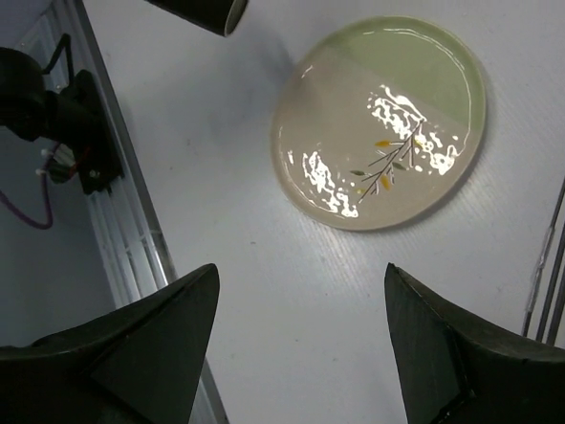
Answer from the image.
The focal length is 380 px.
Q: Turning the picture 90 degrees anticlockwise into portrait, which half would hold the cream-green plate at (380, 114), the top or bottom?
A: Top
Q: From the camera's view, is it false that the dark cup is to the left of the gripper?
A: No
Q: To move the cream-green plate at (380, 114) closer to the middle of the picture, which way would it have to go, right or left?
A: Left
